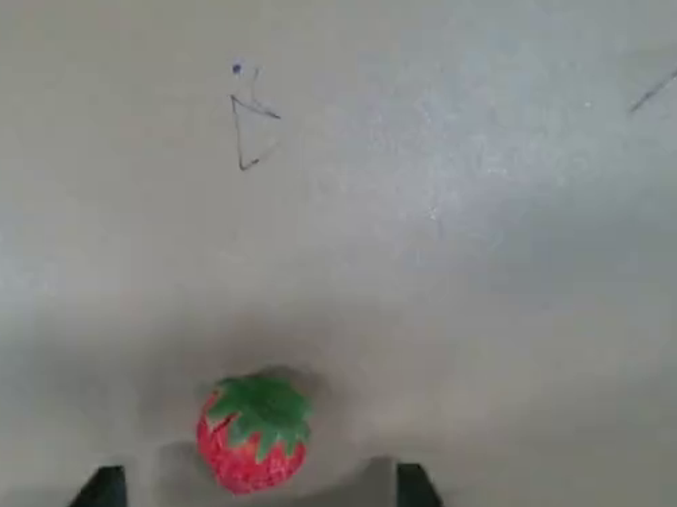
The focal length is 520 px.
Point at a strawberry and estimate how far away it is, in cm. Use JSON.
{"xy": [252, 429], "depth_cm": 13.7}
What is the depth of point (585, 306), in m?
0.155
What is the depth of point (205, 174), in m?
0.157
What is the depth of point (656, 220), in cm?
15.3
